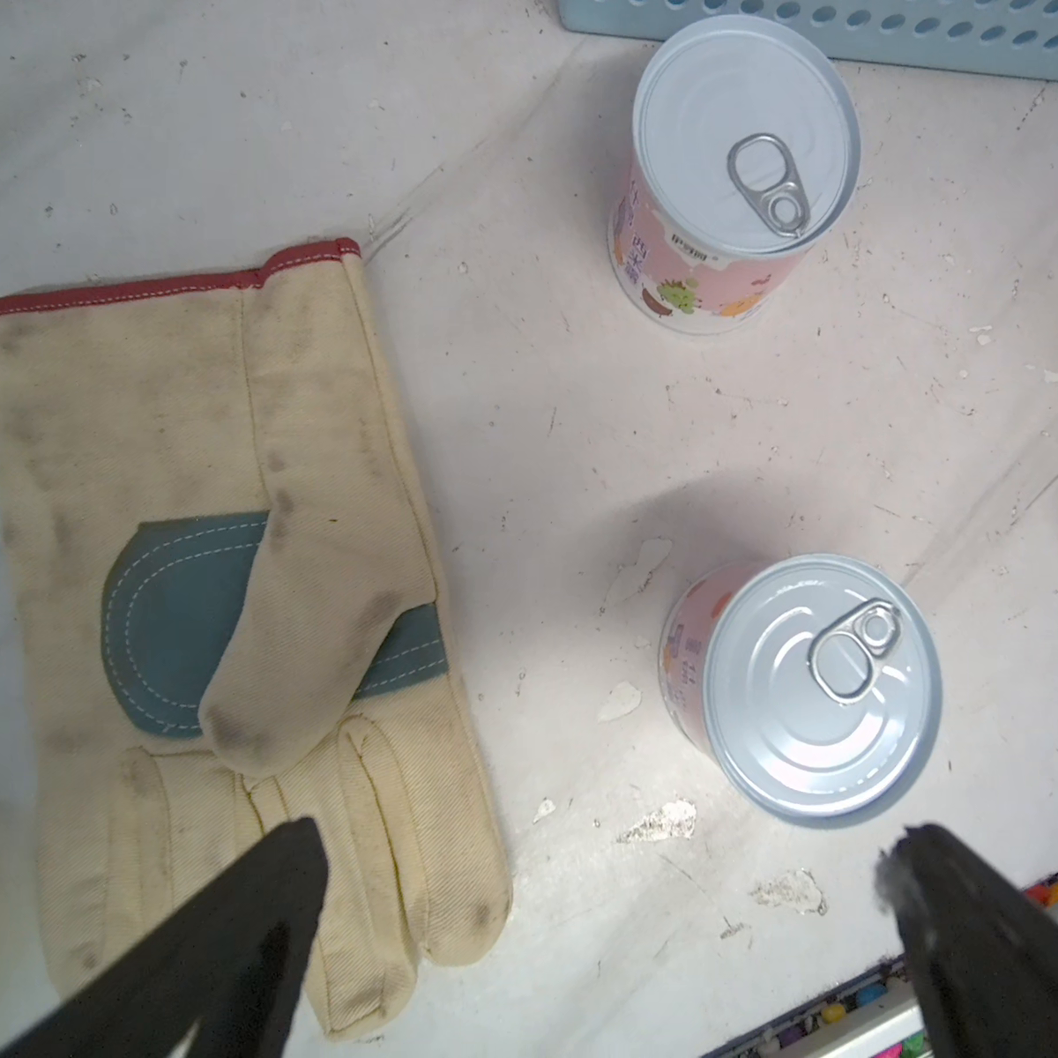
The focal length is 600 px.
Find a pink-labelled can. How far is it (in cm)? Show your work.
Position in the image: (745, 126)
Endpoints: (633, 156), (849, 201)
Apparent size = √((849 - 633)² + (201 - 156)²) = 221 px
True size ≈ 7.1 cm
Distance from the camera = focal length · true size / apparent size = 600 · 7.1 / 221 = 19.3 cm
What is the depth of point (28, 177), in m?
0.216
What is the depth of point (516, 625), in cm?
22.5
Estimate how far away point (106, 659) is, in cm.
19.8
